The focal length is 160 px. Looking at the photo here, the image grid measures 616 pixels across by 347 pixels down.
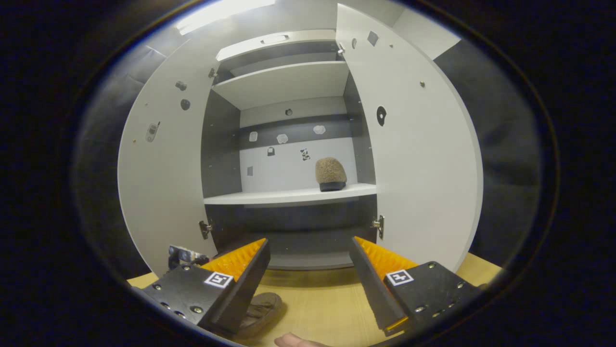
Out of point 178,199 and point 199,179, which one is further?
point 199,179

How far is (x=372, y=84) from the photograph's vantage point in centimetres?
23.7

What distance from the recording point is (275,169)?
2.041 ft

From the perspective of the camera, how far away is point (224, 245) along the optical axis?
0.398 m

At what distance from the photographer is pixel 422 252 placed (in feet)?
0.466

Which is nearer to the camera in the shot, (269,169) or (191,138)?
(191,138)

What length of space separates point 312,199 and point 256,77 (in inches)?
19.44

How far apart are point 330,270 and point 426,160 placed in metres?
0.468

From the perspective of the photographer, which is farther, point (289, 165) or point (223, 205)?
point (289, 165)

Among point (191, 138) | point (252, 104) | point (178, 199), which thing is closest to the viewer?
point (178, 199)

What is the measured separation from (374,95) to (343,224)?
51.1 cm

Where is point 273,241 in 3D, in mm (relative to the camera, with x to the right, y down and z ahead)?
(-120, 247, 475)

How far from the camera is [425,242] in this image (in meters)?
0.140

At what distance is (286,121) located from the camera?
0.619 meters

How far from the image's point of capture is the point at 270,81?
0.449 m

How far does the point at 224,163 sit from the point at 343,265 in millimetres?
540

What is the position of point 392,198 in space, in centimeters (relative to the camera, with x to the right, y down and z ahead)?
(14.9, 4.3, 24.3)

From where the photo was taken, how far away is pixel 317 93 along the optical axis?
0.575 metres

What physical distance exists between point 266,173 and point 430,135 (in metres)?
0.590

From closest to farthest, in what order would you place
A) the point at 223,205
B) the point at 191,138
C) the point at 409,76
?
the point at 409,76, the point at 191,138, the point at 223,205

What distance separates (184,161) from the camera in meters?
0.295

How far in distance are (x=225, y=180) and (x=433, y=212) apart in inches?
23.41

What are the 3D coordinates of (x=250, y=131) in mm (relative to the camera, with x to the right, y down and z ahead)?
(-261, -235, 633)
